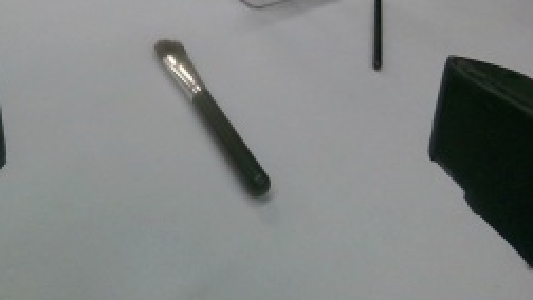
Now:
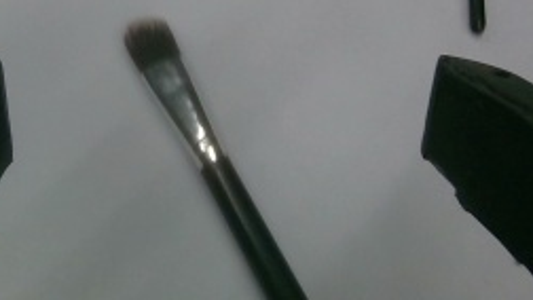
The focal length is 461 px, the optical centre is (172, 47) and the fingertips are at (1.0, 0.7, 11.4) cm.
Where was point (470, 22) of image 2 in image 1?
[374, 66]
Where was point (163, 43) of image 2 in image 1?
[177, 47]
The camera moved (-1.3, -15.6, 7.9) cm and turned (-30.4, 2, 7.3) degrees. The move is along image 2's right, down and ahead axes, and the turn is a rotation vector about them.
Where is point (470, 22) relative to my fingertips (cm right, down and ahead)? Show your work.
Match in image 1: (374, 66)
Lens distortion: small
Corrected for the turn = (374, 66) rotated by (30.4, -2, -7.3) degrees = (367, -227)
Shift in y = -227 - 22 = -249 px
Pixels from centre = -227 - 47 = -274 px
Depth = (focal length * move down - pixels from centre * move ahead) / shift = (461 * (-15.6) - (-274) * 7.9) / (-249) = (-7191.6 - (-2164.6)) / (-249) = -5027 / (-249) = 20.2 cm
Right of the camera = (x - centre x) * depth / focal length = (470 - 172) * 20.2 / 461 = 13.1 cm
Down from the camera = (y - centre y) * depth / focal length = (22 - 47) * 20.2 / 461 = -1.1 cm
From the fingertips = (right, down, depth) - fingertips = (13.1, -1.1, 20.2) - (1.0, 0.7, 11.4) = (12.1, -1.8, 8.8) cm
Between the fingers? no
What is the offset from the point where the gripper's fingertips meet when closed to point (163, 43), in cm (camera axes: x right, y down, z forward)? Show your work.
Match in image 1: (177, 47)
Lens distortion: small
Corrected for the turn = (177, 47) rotated by (30.4, -2, -7.3) degrees = (142, -222)
Shift in y = -222 - 43 = -265 px
Pixels from centre = -222 - 47 = -269 px
Depth = (focal length * move down - pixels from centre * move ahead) / shift = (461 * (-15.6) - (-269) * 7.9) / (-265) = (-7191.6 - (-2125.1)) / (-265) = -5066.5 / (-265) = 19.1 cm
Right of the camera = (x - centre x) * depth / focal length = (163 - 172) * 19.1 / 461 = -0.4 cm
Down from the camera = (y - centre y) * depth / focal length = (43 - 47) * 19.1 / 461 = -0.2 cm
From the fingertips = (right, down, depth) - fingertips = (-0.4, -0.2, 19.1) - (1.0, 0.7, 11.4) = (-1.4, -0.9, 7.7) cm
Between the fingers? no
